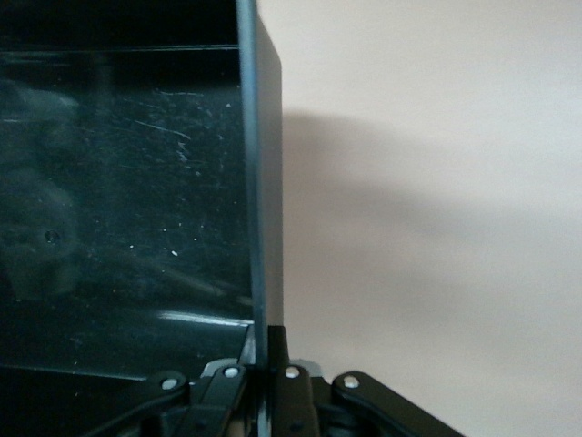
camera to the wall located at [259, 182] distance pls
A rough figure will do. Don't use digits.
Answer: Eleven centimetres
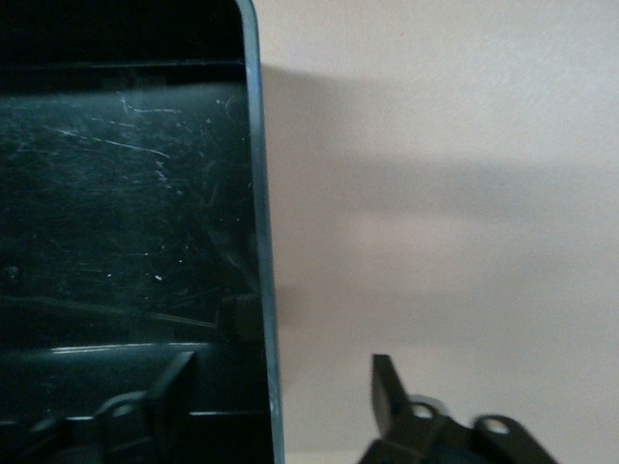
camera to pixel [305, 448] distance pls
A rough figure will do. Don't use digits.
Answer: Twenty-seven centimetres
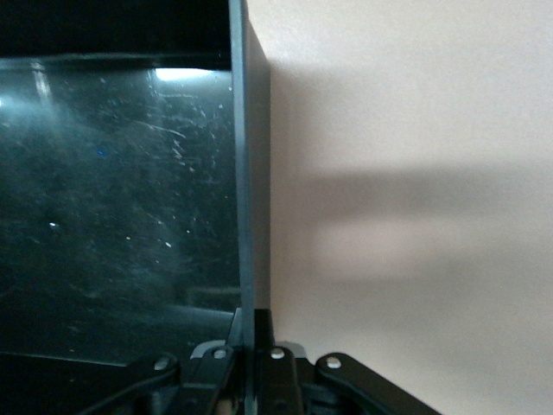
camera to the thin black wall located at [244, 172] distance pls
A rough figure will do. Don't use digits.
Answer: Eleven centimetres
